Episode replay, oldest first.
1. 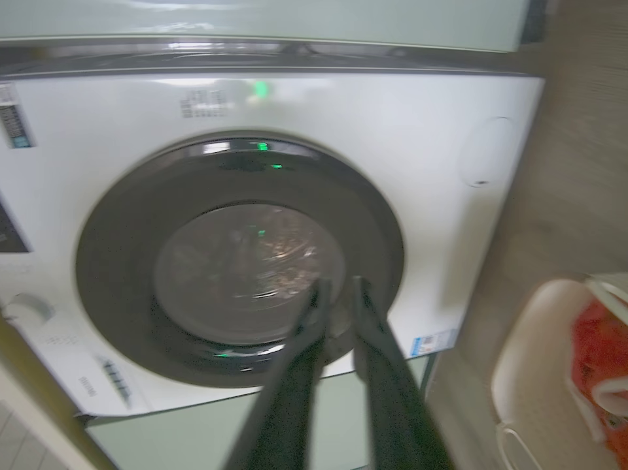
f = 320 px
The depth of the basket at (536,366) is 41 centimeters.
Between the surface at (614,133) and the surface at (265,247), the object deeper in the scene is the surface at (265,247).
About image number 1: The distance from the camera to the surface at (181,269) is 49 centimeters.
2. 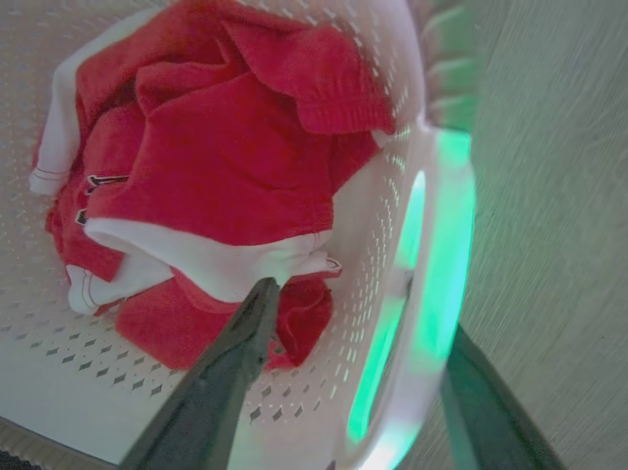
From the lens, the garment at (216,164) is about 17 centimeters away.
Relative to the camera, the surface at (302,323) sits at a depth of 20 centimeters.
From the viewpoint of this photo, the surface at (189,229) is 17 centimeters away.
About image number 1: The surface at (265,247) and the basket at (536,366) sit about 42 centimeters from each other.
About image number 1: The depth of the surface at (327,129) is 43 centimeters.
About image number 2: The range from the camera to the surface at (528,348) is 23 centimeters.
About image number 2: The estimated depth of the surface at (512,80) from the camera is 19 centimeters.
